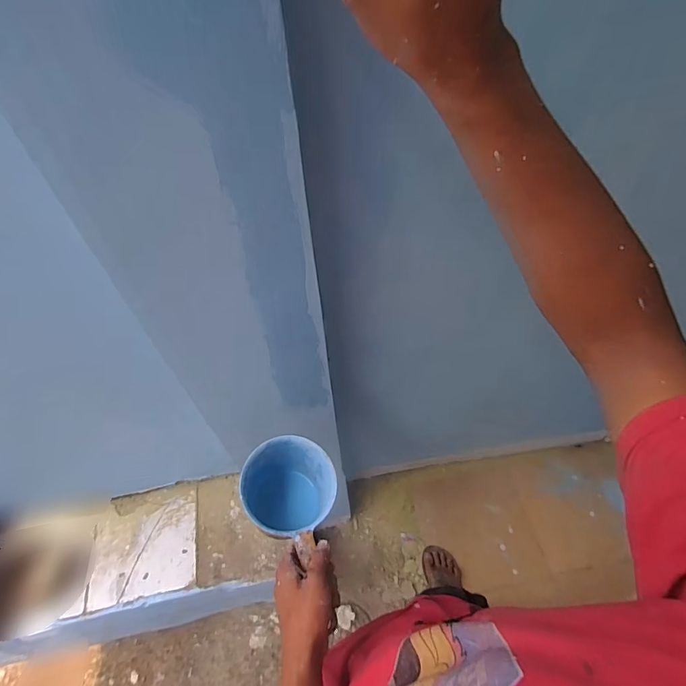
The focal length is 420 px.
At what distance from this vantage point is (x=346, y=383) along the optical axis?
4.598 feet

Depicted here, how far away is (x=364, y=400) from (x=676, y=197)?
108.0cm

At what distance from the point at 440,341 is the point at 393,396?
0.821ft

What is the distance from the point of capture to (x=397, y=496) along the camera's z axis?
1580mm

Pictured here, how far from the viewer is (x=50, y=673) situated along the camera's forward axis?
1.33 m

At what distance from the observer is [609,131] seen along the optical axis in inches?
47.90

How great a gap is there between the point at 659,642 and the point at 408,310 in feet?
3.86

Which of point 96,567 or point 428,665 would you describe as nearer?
point 428,665

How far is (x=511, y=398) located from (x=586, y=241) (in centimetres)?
126.9

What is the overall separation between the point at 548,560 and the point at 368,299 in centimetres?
106.0

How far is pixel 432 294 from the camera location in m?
1.35

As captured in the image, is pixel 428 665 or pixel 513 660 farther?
pixel 428 665

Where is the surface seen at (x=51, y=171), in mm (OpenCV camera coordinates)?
(-275, -162, 392)

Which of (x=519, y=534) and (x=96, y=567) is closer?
(x=96, y=567)

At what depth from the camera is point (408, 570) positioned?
1.44 metres

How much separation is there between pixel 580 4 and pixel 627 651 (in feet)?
5.07

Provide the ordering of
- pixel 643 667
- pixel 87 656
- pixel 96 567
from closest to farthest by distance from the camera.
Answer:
pixel 643 667, pixel 96 567, pixel 87 656

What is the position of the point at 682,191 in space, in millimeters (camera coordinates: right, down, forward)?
(924, -412, 1132)

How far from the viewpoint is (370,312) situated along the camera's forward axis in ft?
4.36

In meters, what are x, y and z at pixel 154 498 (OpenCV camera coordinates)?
(-0.600, 0.494, 1.323)

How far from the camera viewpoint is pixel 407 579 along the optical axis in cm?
142.4

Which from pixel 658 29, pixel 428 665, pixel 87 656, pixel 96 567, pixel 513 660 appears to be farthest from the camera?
pixel 87 656

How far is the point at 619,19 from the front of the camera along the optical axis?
1113mm
